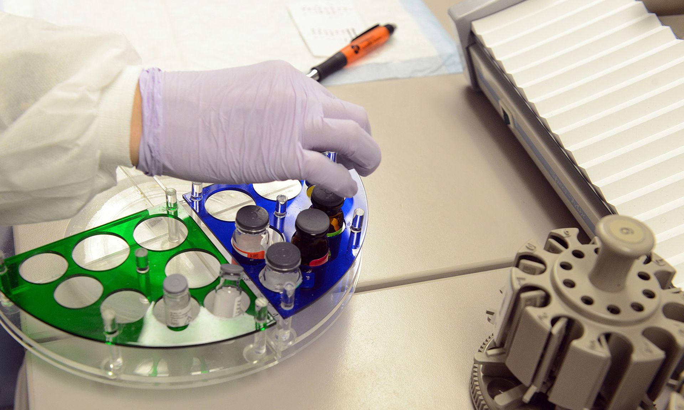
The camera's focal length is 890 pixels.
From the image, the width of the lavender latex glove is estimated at eight centimetres.
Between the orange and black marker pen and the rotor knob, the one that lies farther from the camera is the orange and black marker pen.
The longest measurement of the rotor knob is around four centimetres.
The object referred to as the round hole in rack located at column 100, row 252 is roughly four centimetres long.
